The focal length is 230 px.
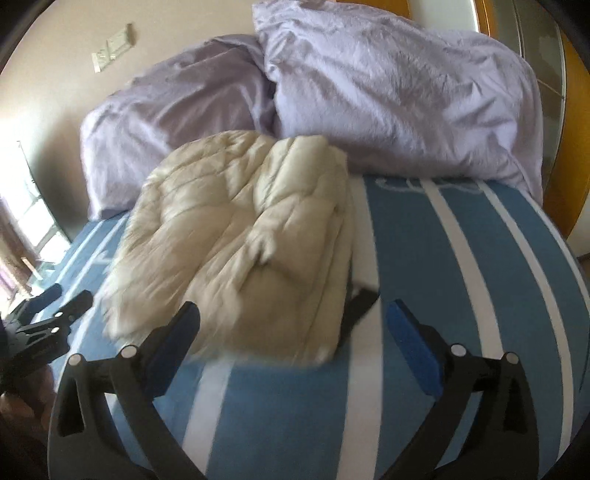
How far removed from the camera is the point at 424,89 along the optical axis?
25.1cm

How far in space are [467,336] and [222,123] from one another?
1.520ft

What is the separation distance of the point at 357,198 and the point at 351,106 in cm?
14.3

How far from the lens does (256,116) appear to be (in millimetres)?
353

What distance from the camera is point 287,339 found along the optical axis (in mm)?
143

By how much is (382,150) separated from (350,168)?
6.6 cm

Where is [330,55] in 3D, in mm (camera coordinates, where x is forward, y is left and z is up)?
(269, -58, 294)

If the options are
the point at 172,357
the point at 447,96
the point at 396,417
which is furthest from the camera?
the point at 447,96

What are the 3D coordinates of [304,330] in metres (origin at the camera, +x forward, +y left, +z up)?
(0.153, -0.008, -0.063)

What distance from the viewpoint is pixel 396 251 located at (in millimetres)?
243

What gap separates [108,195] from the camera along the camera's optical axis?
0.399m

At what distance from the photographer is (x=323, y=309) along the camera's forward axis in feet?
0.544

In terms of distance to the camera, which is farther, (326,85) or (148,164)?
(148,164)

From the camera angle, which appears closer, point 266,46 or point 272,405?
point 272,405

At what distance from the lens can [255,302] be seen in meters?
0.135

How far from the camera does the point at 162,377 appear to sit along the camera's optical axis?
64 millimetres

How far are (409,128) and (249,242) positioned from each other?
28.9 centimetres

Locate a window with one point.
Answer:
[22,229]
